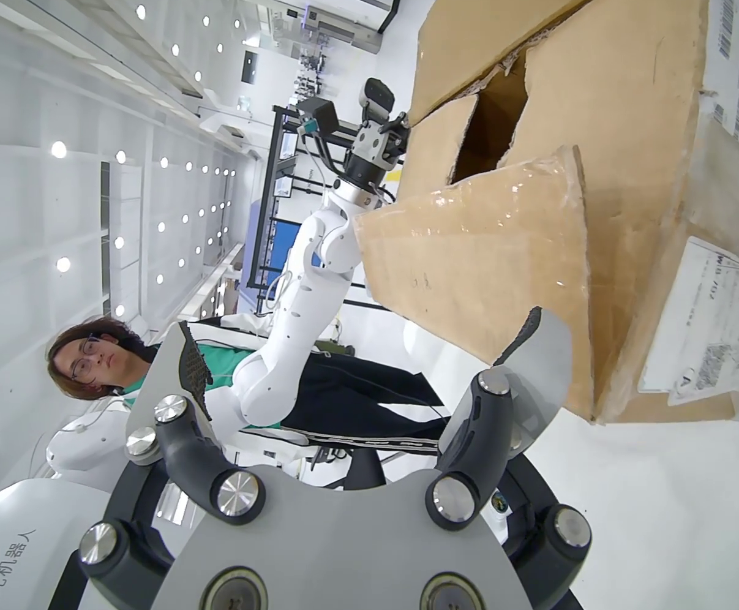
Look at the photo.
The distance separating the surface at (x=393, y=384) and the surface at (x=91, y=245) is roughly 4.969 meters.
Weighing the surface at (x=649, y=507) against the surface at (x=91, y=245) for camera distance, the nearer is the surface at (x=649, y=507).
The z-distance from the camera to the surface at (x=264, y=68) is 4.773 meters.
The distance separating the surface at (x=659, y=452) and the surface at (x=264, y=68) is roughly 6.544 meters.
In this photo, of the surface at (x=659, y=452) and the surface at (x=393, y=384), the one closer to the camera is the surface at (x=659, y=452).
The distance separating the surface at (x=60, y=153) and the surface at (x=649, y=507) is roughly 5.291 meters.
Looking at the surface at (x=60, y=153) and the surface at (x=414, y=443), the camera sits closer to the surface at (x=414, y=443).
